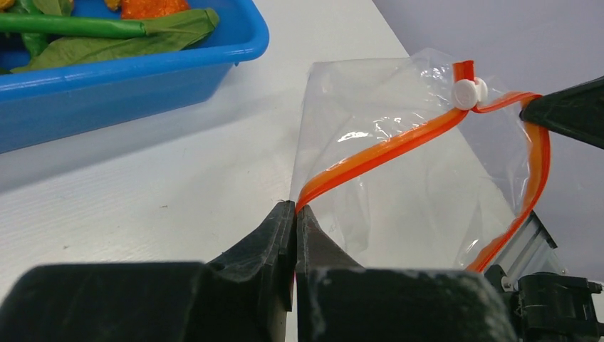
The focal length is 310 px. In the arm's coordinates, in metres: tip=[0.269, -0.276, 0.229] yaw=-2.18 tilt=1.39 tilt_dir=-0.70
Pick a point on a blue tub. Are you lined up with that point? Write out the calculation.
Blue tub: pixel (65, 101)
Spot straight below the gripper: (209, 275)
Offset right in the image ≈ -0.149 m
Offset up in the image ≈ 0.110 m
Image right, in the arm's axes = (cos(yaw), sin(yaw)) = (cos(-2.18), sin(-2.18)) = (-0.572, -0.820)
Image up, in the arm's axes = (-sin(yaw), cos(yaw)) = (0.820, -0.572)
Move = offset right · image right + offset up · image up = -0.149 · (-0.572, -0.820) + 0.110 · (0.820, -0.572) = (0.175, 0.059) m
New position = tip + move = (0.269, -0.276) + (0.175, 0.059) = (0.444, -0.217) m
Length of the move = √(0.175² + 0.059²) = 0.185 m
Lined up (within 0.02 m)? 0.185 ≥ 0.02, so no
